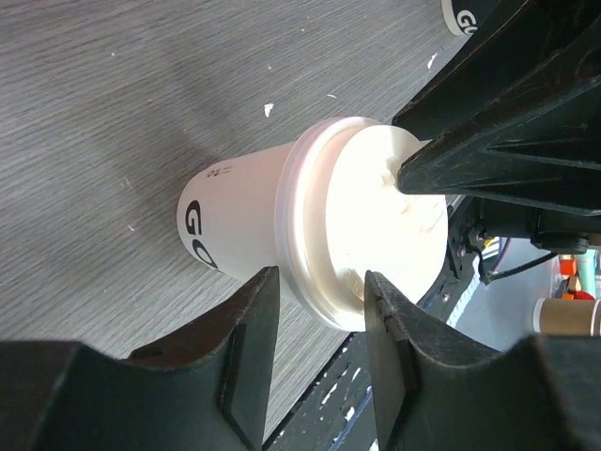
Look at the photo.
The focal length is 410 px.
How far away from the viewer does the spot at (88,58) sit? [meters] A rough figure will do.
approximately 0.20 m

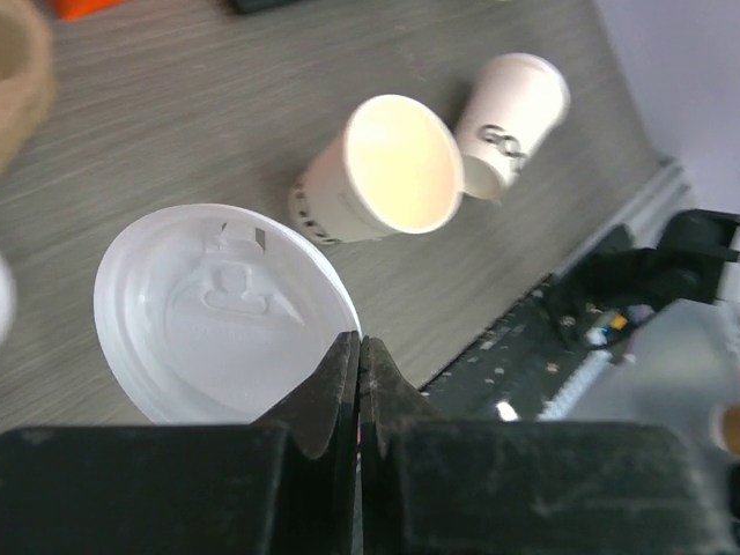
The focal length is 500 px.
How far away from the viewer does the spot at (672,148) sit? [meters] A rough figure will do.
approximately 0.75 m

